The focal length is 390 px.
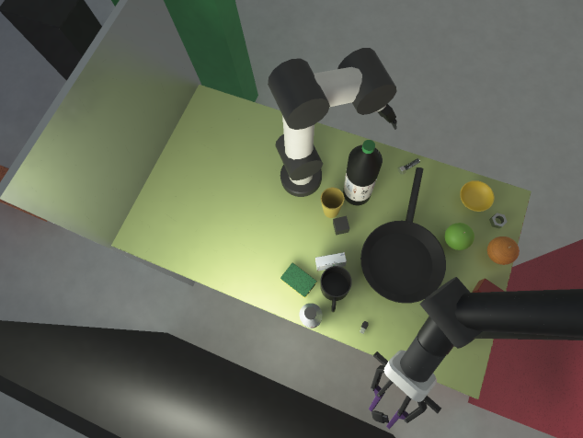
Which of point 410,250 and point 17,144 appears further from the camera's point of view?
point 17,144

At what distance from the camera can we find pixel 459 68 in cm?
235.7

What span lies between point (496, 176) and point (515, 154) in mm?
178

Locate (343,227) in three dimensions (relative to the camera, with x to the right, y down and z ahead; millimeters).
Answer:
(155, 26, 1170)

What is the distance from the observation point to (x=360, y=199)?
1.177 meters

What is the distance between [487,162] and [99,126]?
1.951 m

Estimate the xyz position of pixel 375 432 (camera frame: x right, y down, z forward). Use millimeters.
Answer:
(350, 888, 1635)

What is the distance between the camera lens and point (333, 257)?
1.116 metres

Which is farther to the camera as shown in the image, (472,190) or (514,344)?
(514,344)

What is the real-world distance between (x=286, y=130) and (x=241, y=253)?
43.8 cm

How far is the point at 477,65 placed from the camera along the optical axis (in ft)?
7.723

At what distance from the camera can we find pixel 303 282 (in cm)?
114.3

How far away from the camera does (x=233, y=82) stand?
209.3 cm

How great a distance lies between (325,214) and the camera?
120.9cm

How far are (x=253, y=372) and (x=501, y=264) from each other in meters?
1.259

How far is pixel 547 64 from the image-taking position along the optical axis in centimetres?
232.4

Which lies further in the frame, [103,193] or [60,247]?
[60,247]
